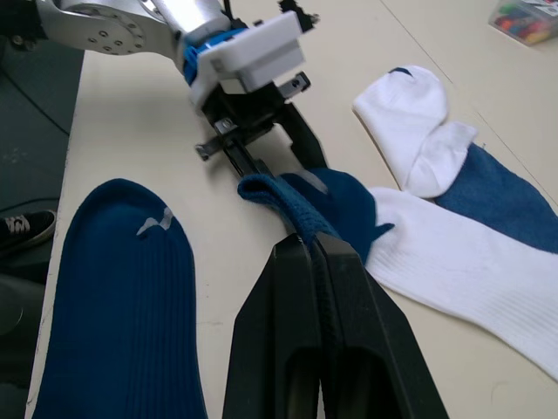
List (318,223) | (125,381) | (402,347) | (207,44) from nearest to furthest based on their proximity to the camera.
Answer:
(402,347) → (318,223) → (125,381) → (207,44)

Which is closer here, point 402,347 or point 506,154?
point 402,347

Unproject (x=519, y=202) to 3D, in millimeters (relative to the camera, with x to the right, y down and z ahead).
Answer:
(188, -4, 264)

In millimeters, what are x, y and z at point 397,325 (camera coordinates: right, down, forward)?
(22, 22, 64)

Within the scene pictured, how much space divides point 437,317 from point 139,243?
200mm

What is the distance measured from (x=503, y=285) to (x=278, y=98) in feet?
0.645

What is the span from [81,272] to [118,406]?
3.27 inches

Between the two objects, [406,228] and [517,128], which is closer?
[406,228]

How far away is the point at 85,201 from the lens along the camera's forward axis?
0.233 meters

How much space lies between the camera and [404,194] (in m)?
0.266

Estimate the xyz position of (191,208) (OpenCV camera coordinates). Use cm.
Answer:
(-6.3, 0.0, 24.8)

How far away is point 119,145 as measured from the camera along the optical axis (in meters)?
0.278

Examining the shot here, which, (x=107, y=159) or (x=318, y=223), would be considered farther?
(x=107, y=159)

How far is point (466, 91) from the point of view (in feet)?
1.213

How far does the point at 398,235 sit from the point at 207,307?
13.9 centimetres

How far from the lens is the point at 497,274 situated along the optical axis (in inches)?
9.03

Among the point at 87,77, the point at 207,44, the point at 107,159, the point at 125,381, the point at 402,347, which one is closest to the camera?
the point at 402,347

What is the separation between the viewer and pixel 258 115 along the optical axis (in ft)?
0.765

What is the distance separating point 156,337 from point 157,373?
1.9cm

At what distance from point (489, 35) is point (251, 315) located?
551 mm

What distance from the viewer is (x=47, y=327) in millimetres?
194

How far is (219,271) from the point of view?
0.222 meters

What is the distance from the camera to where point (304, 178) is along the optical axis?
9.33 inches
